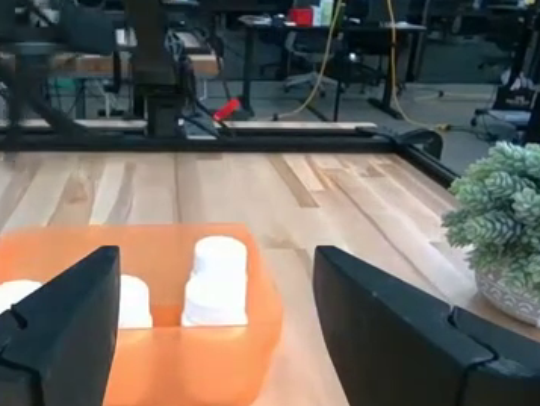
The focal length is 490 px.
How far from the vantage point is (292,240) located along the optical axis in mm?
531

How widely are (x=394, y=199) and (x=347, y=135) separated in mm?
228

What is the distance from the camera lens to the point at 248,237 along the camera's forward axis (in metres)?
0.373

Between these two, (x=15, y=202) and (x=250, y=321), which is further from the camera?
(x=15, y=202)

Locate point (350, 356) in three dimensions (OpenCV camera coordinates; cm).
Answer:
(1.4, 2.7, 9.2)

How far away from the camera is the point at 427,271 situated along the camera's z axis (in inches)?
19.49

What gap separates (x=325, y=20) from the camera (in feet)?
11.873

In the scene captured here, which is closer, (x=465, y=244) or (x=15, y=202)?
(x=465, y=244)

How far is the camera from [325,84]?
4144 mm

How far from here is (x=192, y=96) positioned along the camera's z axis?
28.88 inches

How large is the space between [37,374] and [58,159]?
69.1 cm

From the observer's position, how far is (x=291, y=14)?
11.658 feet

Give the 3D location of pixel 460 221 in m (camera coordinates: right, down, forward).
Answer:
(0.148, 0.014, 0.423)

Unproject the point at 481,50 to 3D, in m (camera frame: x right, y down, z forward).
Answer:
(1.657, -1.218, 4.234)

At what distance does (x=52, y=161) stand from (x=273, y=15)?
345.7 centimetres

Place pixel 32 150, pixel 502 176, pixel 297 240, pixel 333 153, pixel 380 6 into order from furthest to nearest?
pixel 380 6 > pixel 333 153 > pixel 32 150 > pixel 297 240 > pixel 502 176

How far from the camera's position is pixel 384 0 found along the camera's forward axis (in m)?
3.944

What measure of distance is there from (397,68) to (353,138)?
141.00 inches

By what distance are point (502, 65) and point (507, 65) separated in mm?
35

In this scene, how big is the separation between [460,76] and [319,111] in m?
1.279

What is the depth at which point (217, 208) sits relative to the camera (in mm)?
586

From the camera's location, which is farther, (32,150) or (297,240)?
(32,150)

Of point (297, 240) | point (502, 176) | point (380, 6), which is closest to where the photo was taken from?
point (502, 176)
